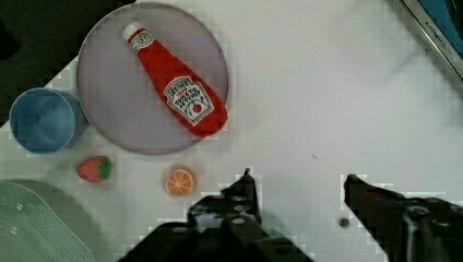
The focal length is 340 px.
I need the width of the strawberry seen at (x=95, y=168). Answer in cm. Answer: 5.3 centimeters
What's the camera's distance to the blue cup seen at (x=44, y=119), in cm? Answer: 54.5 centimeters
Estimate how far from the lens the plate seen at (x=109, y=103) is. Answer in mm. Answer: 558 millimeters
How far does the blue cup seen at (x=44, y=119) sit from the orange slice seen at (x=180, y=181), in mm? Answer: 241 millimeters
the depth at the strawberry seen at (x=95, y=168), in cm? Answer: 54.6 centimeters
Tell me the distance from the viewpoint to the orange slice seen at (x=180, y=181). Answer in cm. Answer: 56.0 centimeters
